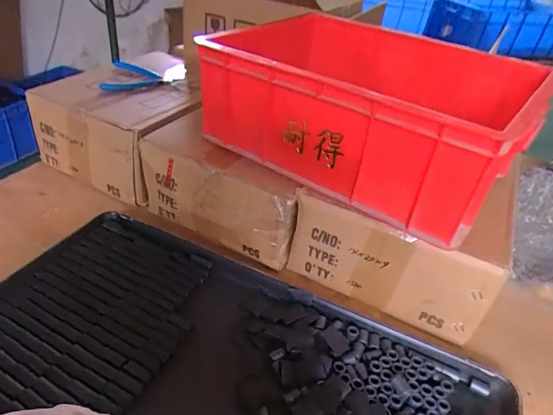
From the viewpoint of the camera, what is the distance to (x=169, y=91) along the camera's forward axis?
773 millimetres

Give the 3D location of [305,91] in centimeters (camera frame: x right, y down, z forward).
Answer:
(3.3, -13.5, 48.3)

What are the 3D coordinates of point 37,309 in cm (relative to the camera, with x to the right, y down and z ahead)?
(-28.5, 12.2, 47.8)

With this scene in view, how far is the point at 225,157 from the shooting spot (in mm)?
580

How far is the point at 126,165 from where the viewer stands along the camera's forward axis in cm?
65.4

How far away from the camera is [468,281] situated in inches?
18.56

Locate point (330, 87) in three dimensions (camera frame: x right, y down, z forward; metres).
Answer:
(0.058, -0.131, 0.456)

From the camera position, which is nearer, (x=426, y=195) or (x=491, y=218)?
(x=426, y=195)

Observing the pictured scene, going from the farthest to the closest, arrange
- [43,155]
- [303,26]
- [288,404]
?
[43,155] > [303,26] > [288,404]

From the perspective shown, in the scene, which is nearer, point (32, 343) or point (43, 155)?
point (32, 343)

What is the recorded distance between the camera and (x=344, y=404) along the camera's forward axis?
1.371 ft

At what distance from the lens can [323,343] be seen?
1.585 feet

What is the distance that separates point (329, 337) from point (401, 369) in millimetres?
86

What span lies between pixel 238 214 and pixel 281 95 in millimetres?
173

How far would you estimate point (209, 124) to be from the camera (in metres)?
0.611

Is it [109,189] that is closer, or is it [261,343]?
[261,343]

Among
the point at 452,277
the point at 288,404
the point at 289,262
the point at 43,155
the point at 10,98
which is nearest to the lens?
the point at 288,404

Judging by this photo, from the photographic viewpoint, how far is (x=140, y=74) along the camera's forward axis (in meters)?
0.804

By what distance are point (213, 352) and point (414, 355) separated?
9.29 inches

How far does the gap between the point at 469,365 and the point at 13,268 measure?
1.959 feet

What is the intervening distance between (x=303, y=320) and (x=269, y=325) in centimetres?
4.4

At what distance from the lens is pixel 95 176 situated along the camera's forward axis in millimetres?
697

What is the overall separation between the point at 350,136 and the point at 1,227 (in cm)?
53.7
